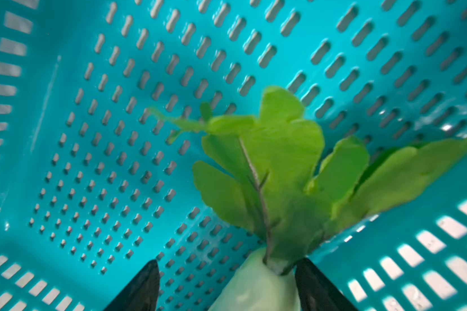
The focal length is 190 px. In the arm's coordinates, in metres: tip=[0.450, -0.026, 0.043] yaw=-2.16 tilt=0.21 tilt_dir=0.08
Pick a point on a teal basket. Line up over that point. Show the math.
Teal basket: pixel (85, 48)
Spot straight below the gripper: (231, 225)
Offset right in the picture ≈ -0.079 m
Offset up in the picture ≈ 0.100 m
Picture right, in the arm's axes = (cos(yaw), sin(yaw)) = (cos(-2.16), sin(-2.16)) = (-0.556, -0.831)
Picture up, in the arm's axes = (-sin(yaw), cos(yaw)) = (0.831, -0.556)
Move = offset right × picture right + offset up × picture up = -0.079 × (-0.556, -0.831) + 0.100 × (0.831, -0.556) = (0.127, 0.010) m
Target = tip + move = (0.450, -0.026) + (0.127, 0.010) = (0.577, -0.016) m
Length of the move = √(0.127² + 0.010²) = 0.127 m
Lined up before the move (within 0.02 m)? 0.127 ≥ 0.02, so no
